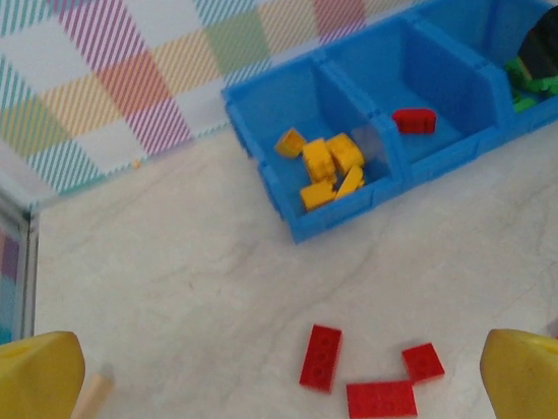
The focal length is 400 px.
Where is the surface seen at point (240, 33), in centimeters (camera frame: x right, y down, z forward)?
(-6.0, -27.4, 61.2)

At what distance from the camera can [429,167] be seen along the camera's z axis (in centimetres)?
49.1

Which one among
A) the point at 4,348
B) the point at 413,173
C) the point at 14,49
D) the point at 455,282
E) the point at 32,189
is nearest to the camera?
the point at 4,348

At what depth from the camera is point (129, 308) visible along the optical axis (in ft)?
1.73

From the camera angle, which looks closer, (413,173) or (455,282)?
(455,282)

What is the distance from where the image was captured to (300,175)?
59.3cm

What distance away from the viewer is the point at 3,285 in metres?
0.62

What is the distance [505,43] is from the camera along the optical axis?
62.2cm

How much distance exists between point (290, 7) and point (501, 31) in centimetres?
33.5

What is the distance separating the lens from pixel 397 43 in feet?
2.01

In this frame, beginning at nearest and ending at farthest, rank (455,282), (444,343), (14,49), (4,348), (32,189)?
(4,348), (444,343), (455,282), (14,49), (32,189)

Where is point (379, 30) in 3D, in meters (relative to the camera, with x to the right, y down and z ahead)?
(0.150, -0.267, 0.587)

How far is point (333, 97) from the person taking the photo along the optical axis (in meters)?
0.56

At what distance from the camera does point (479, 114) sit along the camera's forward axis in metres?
0.52

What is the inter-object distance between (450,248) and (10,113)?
64.0cm

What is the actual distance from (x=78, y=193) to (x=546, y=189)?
70.4 cm

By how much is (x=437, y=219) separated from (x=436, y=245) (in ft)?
0.13

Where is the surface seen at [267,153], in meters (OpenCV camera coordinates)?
(-0.018, -0.090, 0.634)

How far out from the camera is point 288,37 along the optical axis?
0.64m

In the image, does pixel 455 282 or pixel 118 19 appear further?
pixel 118 19

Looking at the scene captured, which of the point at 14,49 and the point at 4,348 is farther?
the point at 14,49

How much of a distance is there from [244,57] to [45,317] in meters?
0.49

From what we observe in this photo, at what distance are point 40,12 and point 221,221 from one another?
358mm
